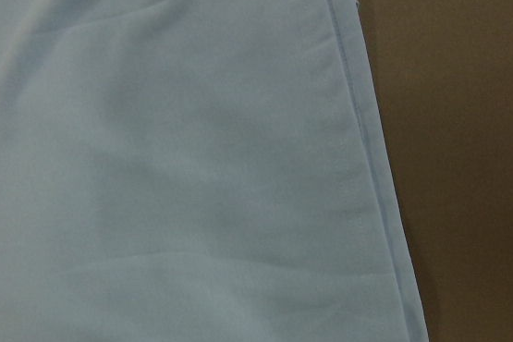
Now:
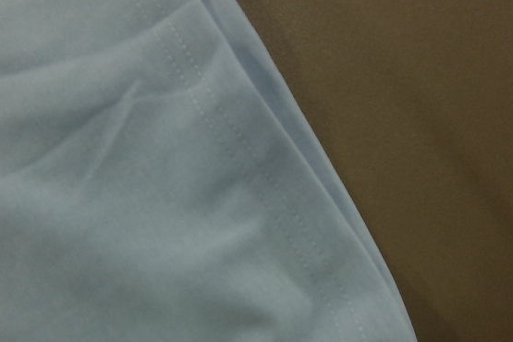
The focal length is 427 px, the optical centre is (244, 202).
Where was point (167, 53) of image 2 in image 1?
[364, 290]
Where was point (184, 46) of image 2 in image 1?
[375, 290]
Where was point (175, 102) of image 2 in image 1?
[359, 318]
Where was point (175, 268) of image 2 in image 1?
out of view
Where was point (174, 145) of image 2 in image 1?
[351, 341]
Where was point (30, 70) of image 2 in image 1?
[284, 268]
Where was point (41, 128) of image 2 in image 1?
[280, 302]
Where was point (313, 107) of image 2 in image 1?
out of view
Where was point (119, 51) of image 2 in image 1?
[337, 277]
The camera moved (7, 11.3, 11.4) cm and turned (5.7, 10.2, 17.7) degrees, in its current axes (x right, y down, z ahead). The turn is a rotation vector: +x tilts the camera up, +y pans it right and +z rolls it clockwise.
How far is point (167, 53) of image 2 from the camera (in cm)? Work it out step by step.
Match in image 1: (364, 290)
Lens distortion: small
Without the rotation = (364, 290) rotated by (-5.7, -10.2, -17.7) degrees = (315, 302)
Parallax in y = 302 − 53 = 249 px
Pixels from centre = 302 − 202 = 100 px
Depth = (focal length × move down − pixels from centre × move ahead) / parallax = (427 × 11.3 − 100 × 11.4) / 249 = (4825.1 − 1140) / 249 = 3685.1 / 249 = 14.8 cm
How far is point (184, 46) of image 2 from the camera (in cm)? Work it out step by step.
Match in image 1: (375, 290)
Lens distortion: small
Without the rotation = (375, 290) rotated by (-5.7, -10.2, -17.7) degrees = (324, 298)
Parallax in y = 298 − 46 = 252 px
Pixels from centre = 298 − 202 = 96 px
Depth = (focal length × move down − pixels from centre × move ahead) / parallax = (427 × 11.3 − 96 × 11.4) / 252 = (4825.1 − 1094.4) / 252 = 3730.7 / 252 = 14.8 cm
